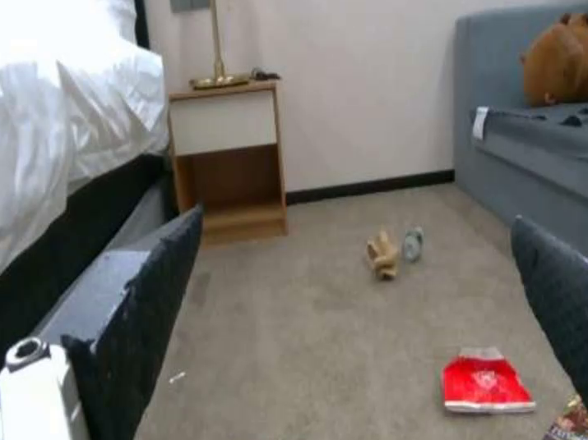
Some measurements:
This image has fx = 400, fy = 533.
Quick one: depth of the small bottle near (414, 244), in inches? 51.3
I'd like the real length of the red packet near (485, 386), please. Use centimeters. 15.8
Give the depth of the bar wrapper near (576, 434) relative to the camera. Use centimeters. 68.9
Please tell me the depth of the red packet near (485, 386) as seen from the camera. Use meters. 0.773
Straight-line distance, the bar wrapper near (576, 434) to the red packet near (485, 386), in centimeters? 15.6
